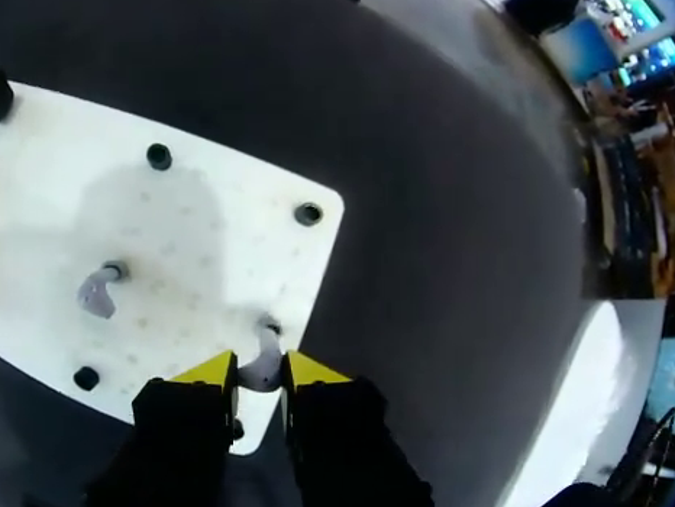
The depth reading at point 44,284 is one hundred millimetres.
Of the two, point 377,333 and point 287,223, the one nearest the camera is point 287,223.
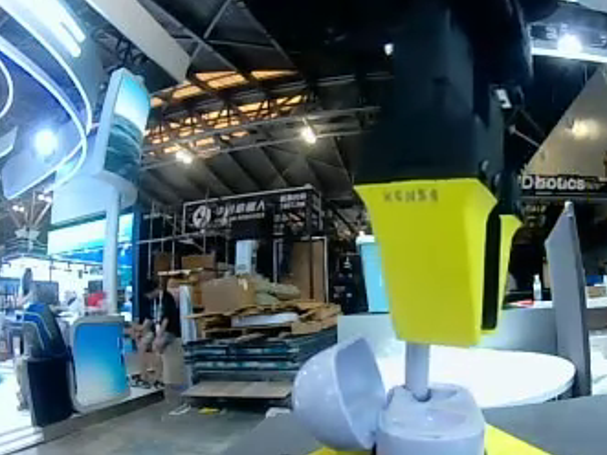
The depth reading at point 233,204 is five thousand nine hundred ninety-seven millimetres.
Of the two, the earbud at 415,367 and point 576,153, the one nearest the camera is the earbud at 415,367.
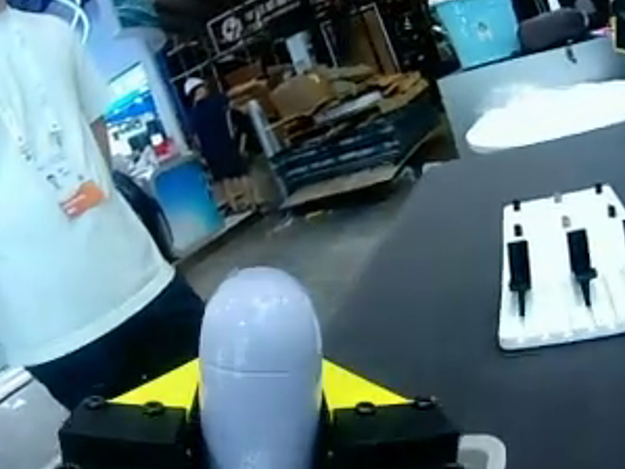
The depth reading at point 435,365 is three hundred twenty-five millimetres.
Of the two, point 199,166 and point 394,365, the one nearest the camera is point 394,365.
